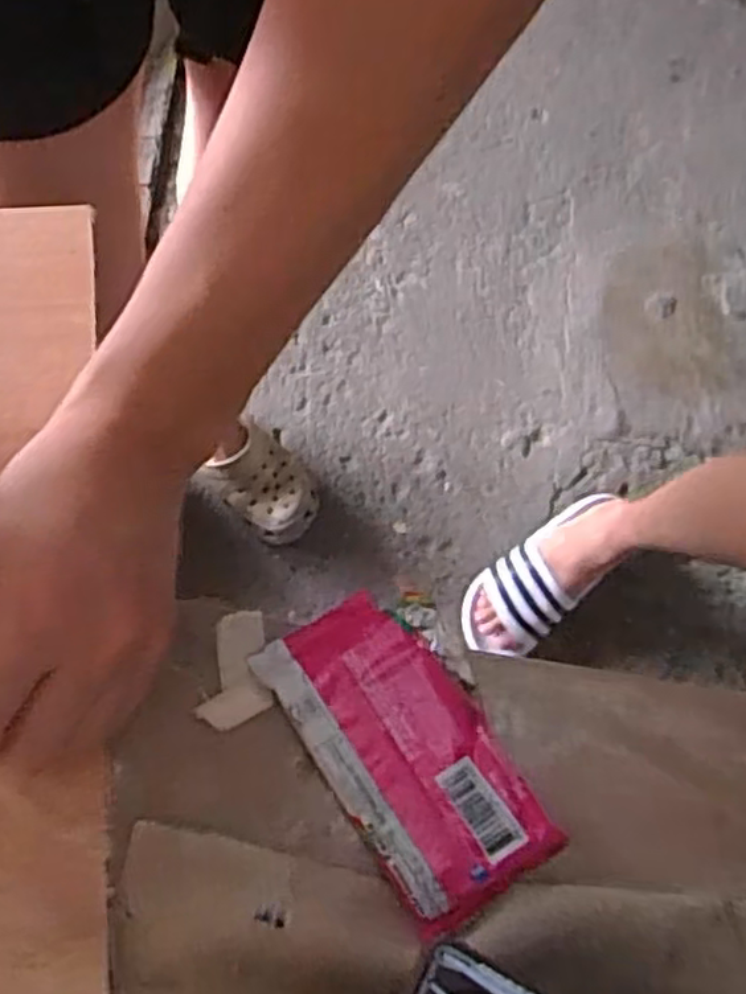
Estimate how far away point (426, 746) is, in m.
0.306
